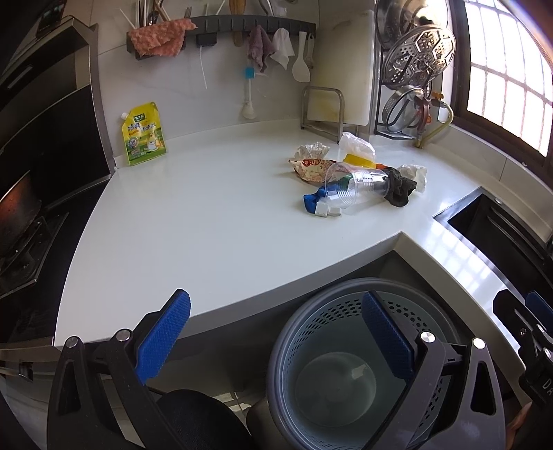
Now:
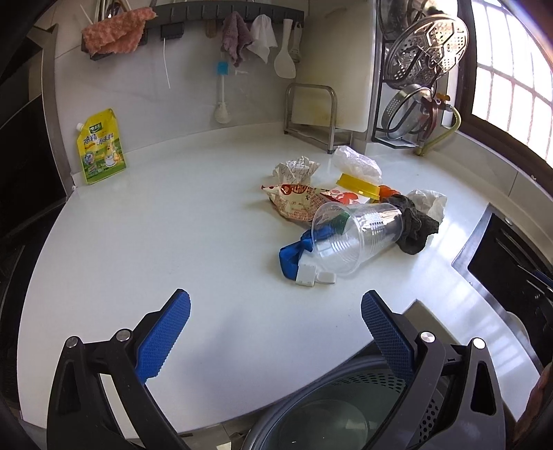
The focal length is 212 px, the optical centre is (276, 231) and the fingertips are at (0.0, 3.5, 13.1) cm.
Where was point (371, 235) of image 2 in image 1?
[363, 185]
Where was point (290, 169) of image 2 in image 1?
[308, 150]
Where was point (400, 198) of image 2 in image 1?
[388, 169]
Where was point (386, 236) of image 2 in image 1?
[376, 189]
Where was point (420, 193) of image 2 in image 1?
[406, 166]
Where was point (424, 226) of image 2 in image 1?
[404, 184]
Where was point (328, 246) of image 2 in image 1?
[335, 193]
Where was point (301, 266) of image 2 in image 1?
[318, 204]
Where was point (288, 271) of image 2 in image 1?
[309, 207]
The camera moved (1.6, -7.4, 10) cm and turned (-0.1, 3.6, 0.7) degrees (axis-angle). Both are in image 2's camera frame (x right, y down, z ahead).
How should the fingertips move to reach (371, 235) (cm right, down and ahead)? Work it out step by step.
Same point in image 1: (363, 185)
Lens distortion: too large to triangulate
Depth: about 18.9 cm
Right of the camera: about 9.1 cm
Down from the camera: about 0.4 cm
Offset = (right, down, depth) - fingertips = (9.1, 0.4, 18.9) - (0.0, 3.5, 13.1) = (9.1, -3.1, 5.8) cm
If I closed now, would that point be between the fingertips? no
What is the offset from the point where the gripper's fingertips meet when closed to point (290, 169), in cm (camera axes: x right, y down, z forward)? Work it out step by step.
Same point in image 1: (308, 150)
Lens distortion: too large to triangulate
Depth: about 30.8 cm
Right of the camera: about 2.0 cm
Down from the camera: about -9.3 cm
Offset = (right, down, depth) - fingertips = (2.0, -9.3, 30.8) - (0.0, 3.5, 13.1) = (2.0, -12.8, 17.7) cm
If I closed now, would that point be between the fingertips? no
